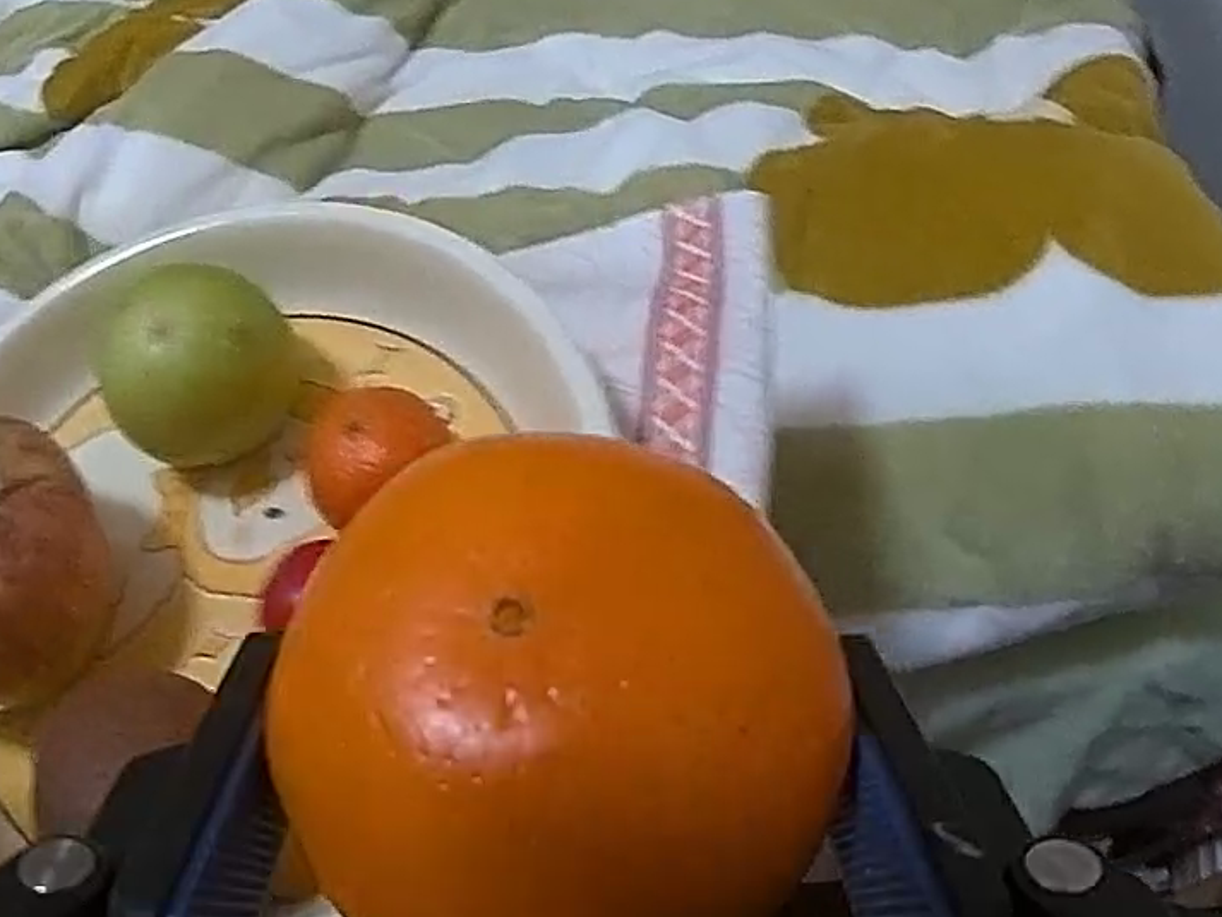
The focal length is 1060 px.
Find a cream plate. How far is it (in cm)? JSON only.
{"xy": [389, 299], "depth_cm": 27.9}
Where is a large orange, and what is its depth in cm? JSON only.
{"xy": [561, 700], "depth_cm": 8.1}
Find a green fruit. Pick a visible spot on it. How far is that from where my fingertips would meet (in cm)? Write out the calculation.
Where the fingertips would meet: pixel (558, 687), depth ~ 12.9 cm
Green fruit: pixel (199, 352), depth ~ 23.9 cm
Forward = object depth - fingertip depth = 23.9 - 12.9 = 11.0 cm
Right of the fingertips ~ -8.4 cm
Down from the fingertips ~ -4.7 cm
Distance = sqrt(forward**2 + right**2 + down**2) = sqrt(11.0**2 + (-8.4)**2 + (-4.7)**2) = 14.6 cm
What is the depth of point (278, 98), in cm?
62.3
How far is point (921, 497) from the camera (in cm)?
38.0
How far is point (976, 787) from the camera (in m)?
0.09
